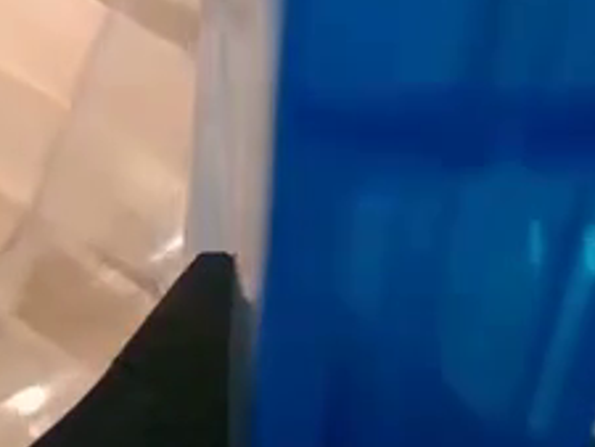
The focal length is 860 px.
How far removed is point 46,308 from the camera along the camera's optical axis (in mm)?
342

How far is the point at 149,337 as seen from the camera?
0.257 feet

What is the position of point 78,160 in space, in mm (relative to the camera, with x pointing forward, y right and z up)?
(324, -86, 25)

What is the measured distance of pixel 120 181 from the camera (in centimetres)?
32.0

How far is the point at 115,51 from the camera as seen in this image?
1.017ft

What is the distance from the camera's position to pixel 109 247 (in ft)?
1.073

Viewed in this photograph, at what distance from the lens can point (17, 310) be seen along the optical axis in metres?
0.346

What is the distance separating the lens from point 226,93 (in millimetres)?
298

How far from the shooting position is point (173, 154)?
312mm

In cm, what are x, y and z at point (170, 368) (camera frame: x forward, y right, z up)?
(7.2, -1.1, -1.2)

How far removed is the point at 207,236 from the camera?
31.1 cm
